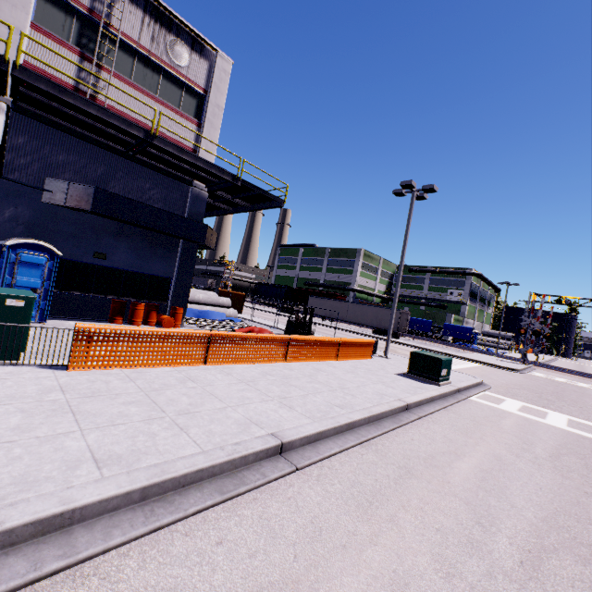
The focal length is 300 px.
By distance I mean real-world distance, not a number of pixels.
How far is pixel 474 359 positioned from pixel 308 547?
2806 cm

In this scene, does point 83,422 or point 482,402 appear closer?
point 83,422

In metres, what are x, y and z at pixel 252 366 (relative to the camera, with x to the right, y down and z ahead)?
(-1.39, 2.29, 9.57)

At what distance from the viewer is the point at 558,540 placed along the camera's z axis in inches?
161

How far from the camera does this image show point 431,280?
64500 mm

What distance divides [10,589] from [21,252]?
37.5 feet

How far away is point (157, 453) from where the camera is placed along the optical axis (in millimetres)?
3975

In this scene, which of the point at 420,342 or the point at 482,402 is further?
the point at 420,342

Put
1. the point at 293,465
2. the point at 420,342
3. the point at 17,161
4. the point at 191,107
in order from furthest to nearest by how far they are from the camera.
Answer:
1. the point at 420,342
2. the point at 191,107
3. the point at 17,161
4. the point at 293,465

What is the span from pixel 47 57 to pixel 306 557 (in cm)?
1755

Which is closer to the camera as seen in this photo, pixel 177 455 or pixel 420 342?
pixel 177 455

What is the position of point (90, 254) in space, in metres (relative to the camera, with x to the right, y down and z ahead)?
(-9.16, -1.83, 13.18)

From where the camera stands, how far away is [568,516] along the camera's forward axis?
4.71 m

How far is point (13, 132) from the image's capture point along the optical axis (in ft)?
36.3

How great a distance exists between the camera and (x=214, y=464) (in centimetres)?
397

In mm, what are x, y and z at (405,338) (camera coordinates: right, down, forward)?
(15032, 5772, 40594)

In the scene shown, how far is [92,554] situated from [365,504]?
3202mm

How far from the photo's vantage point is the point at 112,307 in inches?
528

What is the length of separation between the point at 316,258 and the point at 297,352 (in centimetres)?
5630

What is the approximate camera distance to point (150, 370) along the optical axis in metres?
7.36

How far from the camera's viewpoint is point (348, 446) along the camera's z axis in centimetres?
564

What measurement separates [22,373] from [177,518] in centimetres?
490

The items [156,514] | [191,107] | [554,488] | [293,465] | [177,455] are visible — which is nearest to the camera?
[156,514]
